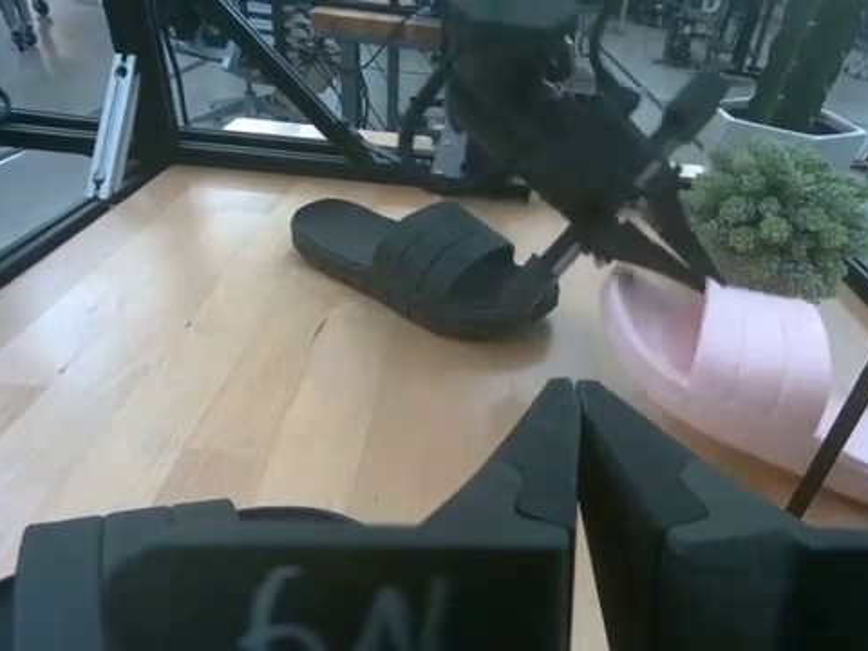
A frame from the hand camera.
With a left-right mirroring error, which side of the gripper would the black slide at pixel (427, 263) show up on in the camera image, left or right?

right

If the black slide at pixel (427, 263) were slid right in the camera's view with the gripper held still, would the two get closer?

yes

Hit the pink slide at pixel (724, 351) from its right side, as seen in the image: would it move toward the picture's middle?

yes

